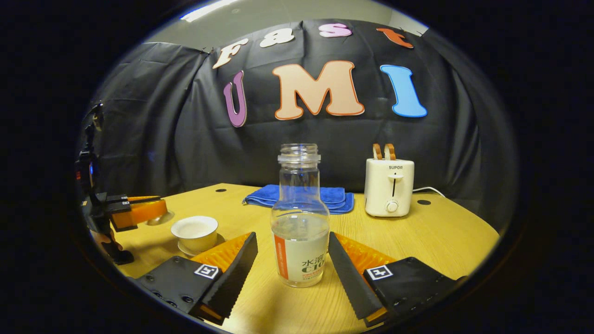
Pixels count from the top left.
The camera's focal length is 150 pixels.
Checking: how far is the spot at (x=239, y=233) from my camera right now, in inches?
Around 11.4 inches.
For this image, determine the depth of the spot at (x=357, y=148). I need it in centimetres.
It's 54.0 centimetres away.
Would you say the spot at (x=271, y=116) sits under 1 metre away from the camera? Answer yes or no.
Yes.
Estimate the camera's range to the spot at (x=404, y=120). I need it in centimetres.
Approximately 44.3 centimetres.
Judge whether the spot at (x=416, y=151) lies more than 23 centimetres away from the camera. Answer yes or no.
Yes.
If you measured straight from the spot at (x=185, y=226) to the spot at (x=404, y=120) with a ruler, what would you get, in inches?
Close to 29.6 inches.
